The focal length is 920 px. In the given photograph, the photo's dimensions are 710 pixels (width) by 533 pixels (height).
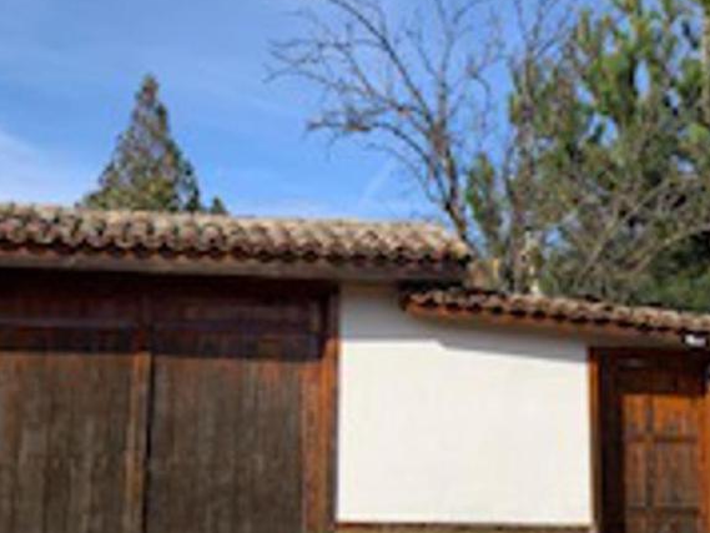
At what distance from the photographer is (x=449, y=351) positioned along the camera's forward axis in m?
7.79

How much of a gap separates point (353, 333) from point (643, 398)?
2750 mm

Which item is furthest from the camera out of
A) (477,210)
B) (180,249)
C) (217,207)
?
(217,207)

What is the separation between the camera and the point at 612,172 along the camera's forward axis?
44.4ft

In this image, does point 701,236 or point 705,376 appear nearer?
point 705,376

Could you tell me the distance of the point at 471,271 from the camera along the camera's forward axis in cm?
838

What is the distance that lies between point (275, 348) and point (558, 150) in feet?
24.6

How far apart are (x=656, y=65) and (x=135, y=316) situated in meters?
8.74

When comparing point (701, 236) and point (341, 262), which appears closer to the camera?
point (341, 262)

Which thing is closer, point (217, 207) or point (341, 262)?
point (341, 262)

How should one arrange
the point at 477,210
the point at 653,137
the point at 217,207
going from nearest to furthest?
the point at 653,137
the point at 477,210
the point at 217,207

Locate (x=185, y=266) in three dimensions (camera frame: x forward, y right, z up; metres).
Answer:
(7.24, -1.34, 0.00)

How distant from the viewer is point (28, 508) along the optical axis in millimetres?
7408

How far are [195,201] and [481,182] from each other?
1315 cm

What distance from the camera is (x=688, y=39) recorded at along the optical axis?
13177 mm

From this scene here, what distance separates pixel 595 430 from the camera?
788cm

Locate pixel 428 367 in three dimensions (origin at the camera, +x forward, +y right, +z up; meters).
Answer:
(7.75, 0.62, -0.86)

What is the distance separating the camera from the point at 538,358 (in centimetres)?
790

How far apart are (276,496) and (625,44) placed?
898 centimetres

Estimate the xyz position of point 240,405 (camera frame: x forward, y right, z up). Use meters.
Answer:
(7.76, -0.97, -1.18)

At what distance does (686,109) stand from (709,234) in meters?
1.79

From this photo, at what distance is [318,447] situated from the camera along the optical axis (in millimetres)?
7709

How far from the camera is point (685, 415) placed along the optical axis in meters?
8.32
